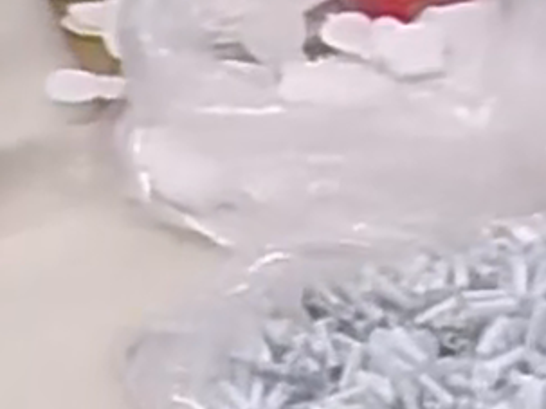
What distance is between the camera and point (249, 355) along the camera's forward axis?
73.9 cm

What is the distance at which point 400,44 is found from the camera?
993 millimetres

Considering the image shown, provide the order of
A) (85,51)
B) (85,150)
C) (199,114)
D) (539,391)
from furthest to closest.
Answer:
(85,51)
(85,150)
(199,114)
(539,391)

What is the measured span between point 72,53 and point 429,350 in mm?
475

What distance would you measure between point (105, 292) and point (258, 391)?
15.4 centimetres

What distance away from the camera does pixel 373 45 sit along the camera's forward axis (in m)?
0.999

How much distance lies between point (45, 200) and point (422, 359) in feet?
1.047

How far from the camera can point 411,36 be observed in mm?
993

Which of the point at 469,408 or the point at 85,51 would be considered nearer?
the point at 469,408

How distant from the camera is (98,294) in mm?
850

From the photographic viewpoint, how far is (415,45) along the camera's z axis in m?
0.987

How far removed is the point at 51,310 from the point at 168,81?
15.3cm

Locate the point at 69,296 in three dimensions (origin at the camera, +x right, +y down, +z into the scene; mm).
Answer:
(-122, 55, 855)

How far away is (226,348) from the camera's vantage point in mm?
743

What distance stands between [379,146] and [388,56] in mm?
187

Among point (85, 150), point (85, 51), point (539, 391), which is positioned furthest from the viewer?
point (85, 51)

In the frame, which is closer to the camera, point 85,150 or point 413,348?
point 413,348

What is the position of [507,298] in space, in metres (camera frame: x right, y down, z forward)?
(0.124, 0.049, 0.745)

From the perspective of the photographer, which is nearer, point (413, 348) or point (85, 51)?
point (413, 348)

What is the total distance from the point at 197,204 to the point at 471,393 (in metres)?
0.258

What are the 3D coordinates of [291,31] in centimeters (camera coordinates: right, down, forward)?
(1.3, -12.5, 102.6)

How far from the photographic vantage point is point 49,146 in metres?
0.979

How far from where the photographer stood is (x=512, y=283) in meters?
0.750
